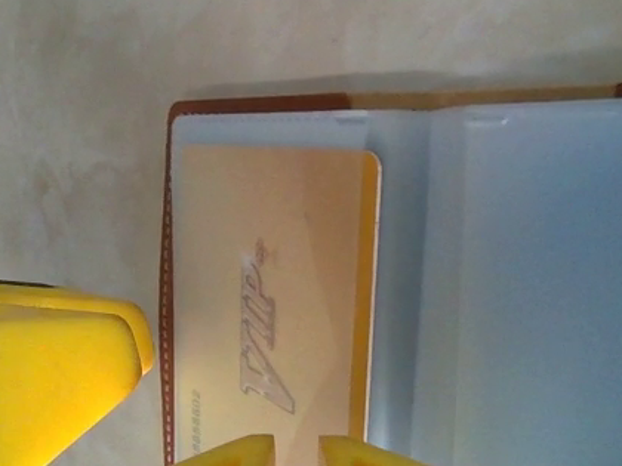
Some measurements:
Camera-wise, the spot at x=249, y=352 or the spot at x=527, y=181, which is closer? the spot at x=527, y=181
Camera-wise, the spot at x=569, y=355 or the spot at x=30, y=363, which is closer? the spot at x=569, y=355
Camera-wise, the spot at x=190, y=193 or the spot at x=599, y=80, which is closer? the spot at x=599, y=80
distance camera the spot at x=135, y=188 roughly 6.5 inches
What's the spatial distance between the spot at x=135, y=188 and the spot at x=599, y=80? roughly 4.8 inches
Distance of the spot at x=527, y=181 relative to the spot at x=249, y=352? roughly 2.6 inches
